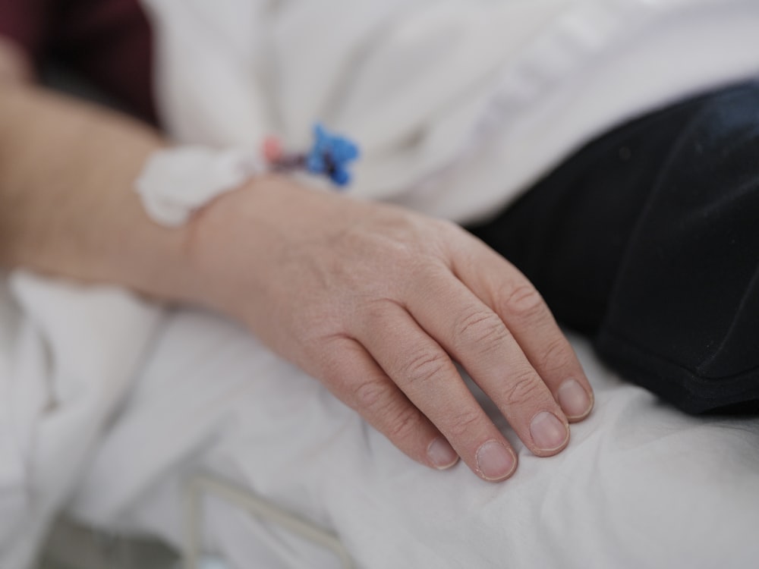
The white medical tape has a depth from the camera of 442 millimetres.
